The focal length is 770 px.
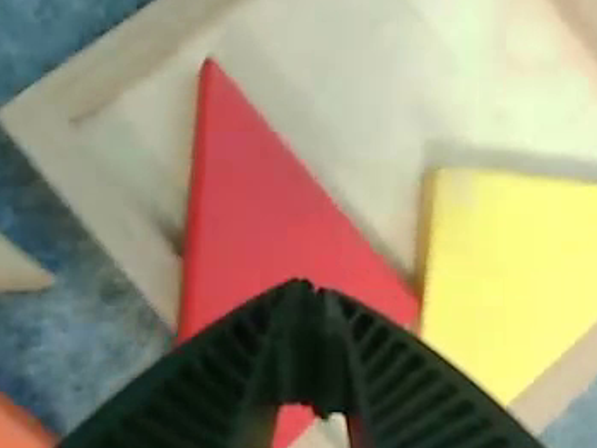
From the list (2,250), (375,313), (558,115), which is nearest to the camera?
(375,313)

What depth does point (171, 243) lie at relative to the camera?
15.8 cm

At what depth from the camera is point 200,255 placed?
0.511ft

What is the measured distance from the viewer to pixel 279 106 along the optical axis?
164 mm

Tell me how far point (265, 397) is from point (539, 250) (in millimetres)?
80

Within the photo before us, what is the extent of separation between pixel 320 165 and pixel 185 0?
1.72 inches

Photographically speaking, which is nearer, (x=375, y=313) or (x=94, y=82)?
(x=375, y=313)

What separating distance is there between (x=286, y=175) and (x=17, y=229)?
54mm

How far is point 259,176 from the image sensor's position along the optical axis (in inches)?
6.16

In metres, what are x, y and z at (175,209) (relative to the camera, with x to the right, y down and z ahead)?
(-0.025, -0.003, 0.161)

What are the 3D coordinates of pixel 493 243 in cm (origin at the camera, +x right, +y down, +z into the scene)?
(4.1, 0.4, 16.2)

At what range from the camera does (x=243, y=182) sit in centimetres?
15.6

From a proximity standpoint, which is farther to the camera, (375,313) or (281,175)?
(281,175)

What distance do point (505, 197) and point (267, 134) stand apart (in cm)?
5.2

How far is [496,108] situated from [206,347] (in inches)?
3.77

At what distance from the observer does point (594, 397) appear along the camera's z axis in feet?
0.58

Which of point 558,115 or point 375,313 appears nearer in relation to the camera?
point 375,313

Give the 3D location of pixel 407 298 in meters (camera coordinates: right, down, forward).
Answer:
(0.023, 0.015, 0.161)

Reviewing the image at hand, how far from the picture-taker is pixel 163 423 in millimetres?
95

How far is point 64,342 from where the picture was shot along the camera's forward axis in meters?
0.16

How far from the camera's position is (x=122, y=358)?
0.534 feet

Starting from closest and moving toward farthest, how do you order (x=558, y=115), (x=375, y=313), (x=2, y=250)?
(x=375, y=313)
(x=2, y=250)
(x=558, y=115)

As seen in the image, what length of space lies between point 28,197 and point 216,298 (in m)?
0.04
